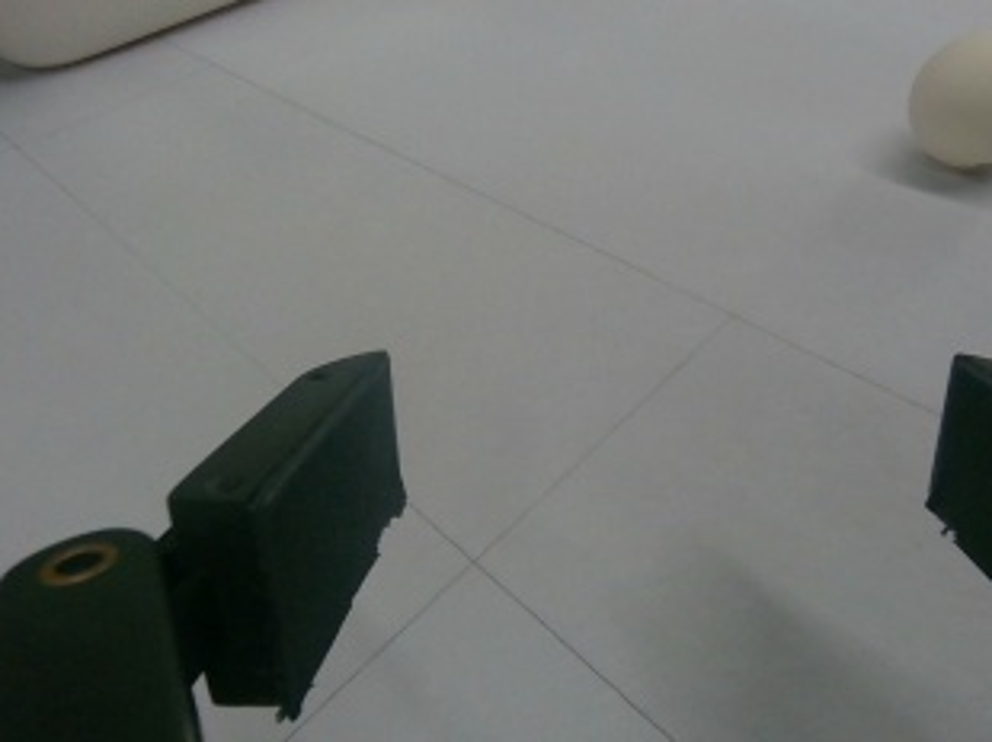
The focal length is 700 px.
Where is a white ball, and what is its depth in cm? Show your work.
Location: (980, 103)
Edge pixels: (982, 33), (982, 164)
Size in pixels = 164 − 33 = 131 px
Actual size ≈ 3.7 cm
Depth = focal length × actual size ÷ size in pixels = 700 × 3.7 ÷ 131 = 19.8 cm
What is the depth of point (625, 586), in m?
0.136
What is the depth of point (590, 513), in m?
0.149
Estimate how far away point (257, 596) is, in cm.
6.4
